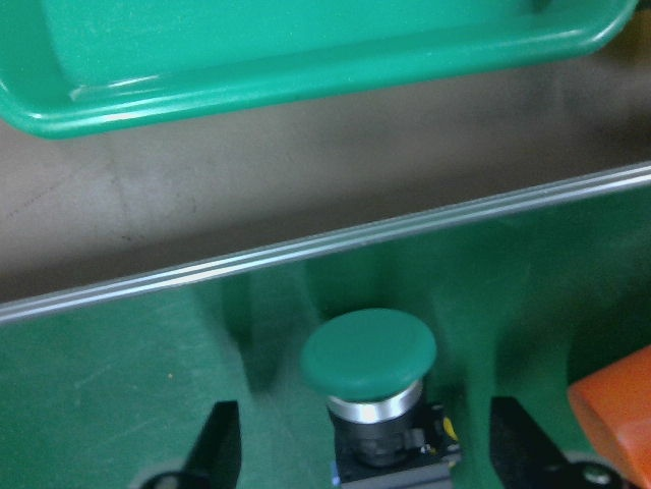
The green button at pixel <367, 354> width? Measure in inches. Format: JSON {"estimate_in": 1.2}
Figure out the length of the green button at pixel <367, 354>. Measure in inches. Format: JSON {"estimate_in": 1.6}
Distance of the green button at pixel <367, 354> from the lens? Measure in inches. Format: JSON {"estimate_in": 5.6}
